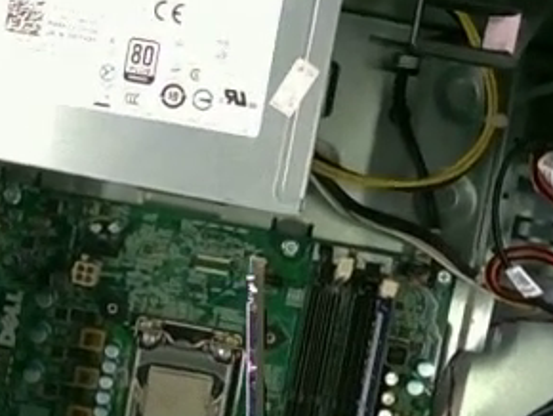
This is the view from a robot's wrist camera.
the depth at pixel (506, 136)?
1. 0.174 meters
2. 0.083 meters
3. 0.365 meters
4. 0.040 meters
3

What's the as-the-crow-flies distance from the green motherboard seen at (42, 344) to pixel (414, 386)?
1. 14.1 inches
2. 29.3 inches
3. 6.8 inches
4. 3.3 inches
3

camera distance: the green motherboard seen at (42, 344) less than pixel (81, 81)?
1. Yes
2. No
2

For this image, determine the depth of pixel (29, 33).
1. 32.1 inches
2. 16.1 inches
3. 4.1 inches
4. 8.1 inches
4

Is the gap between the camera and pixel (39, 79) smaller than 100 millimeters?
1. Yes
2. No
2

